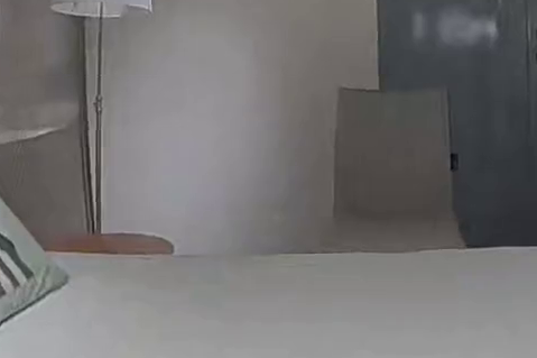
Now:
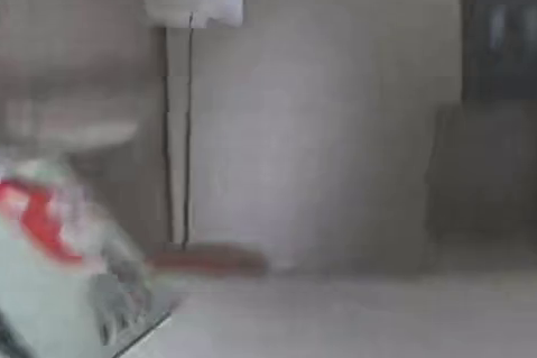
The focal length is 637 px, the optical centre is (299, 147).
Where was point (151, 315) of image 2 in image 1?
[33, 289]
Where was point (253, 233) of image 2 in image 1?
[164, 222]
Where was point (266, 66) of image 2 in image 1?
[184, 64]
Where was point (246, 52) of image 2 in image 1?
[159, 47]
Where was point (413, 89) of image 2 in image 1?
[331, 84]
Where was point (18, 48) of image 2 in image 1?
out of view
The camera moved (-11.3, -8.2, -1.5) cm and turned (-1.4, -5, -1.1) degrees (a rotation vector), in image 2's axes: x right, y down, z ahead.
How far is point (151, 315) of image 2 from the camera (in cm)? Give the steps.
Same point in image 1: (33, 289)
Lens distortion: too large to triangulate
Estimated depth ~ 109.7 cm
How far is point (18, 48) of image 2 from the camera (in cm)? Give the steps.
Same point in image 1: out of view, so can't triangulate
Estimated depth ~ 169.2 cm
